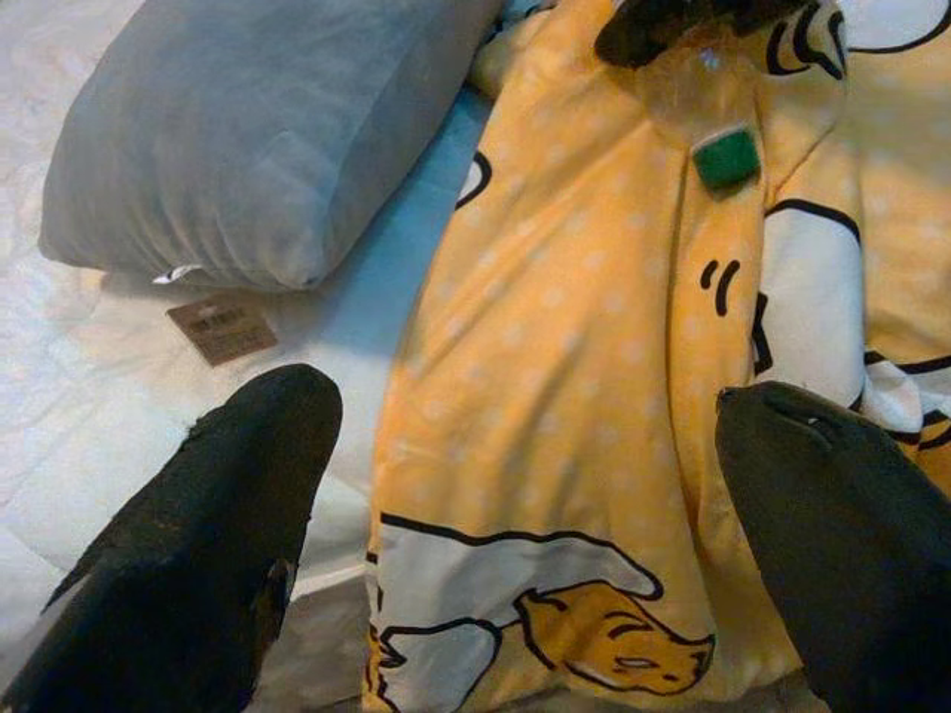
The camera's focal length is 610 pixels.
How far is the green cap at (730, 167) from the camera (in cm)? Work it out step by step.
Actual size ≈ 2.9 cm
Endpoints: (717, 133), (739, 188)
Size in the image = √((739 − 717)² + (188 − 133)²) = 59 px
Distance from the camera = focal length × actual size / size in the image = 610 × 2.9 / 59 = 30.0 cm
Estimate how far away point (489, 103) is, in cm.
43.1
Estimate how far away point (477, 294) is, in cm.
31.2
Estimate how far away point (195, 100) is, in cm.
27.5
